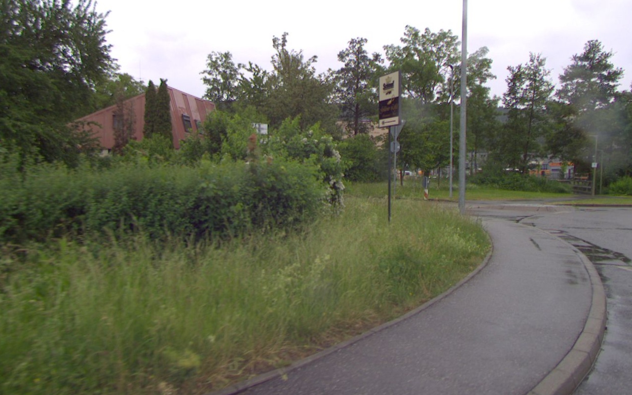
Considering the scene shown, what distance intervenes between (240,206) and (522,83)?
47959 millimetres

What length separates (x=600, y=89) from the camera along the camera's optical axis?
51995 millimetres

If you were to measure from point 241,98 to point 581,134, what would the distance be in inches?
1535

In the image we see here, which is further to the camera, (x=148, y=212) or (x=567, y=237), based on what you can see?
(x=567, y=237)

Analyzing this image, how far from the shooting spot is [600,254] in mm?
8825

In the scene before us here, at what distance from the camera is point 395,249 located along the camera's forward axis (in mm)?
6619

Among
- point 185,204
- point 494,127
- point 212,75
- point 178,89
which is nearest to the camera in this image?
point 185,204

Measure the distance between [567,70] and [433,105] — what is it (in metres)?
22.4

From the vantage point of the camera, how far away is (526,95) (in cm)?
4858

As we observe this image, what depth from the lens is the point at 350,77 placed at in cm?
6056

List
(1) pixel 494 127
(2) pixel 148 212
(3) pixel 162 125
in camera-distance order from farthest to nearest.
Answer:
(1) pixel 494 127
(3) pixel 162 125
(2) pixel 148 212

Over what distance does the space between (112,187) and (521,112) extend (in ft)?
163

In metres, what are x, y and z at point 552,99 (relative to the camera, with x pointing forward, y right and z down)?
(49.38, 22.93, -9.26)

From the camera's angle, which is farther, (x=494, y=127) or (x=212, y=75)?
(x=494, y=127)

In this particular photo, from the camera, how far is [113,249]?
16.1 feet

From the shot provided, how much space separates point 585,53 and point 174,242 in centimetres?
6142

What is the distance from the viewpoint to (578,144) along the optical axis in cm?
5611

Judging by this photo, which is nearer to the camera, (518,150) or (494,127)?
(518,150)

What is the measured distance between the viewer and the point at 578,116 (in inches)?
2048

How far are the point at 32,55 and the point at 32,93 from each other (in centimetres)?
128

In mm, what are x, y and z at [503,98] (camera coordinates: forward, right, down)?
(49666, 18435, -9484)

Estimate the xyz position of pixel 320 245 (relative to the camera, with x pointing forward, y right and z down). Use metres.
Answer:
(6.40, 0.05, 0.59)

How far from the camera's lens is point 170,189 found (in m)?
5.65
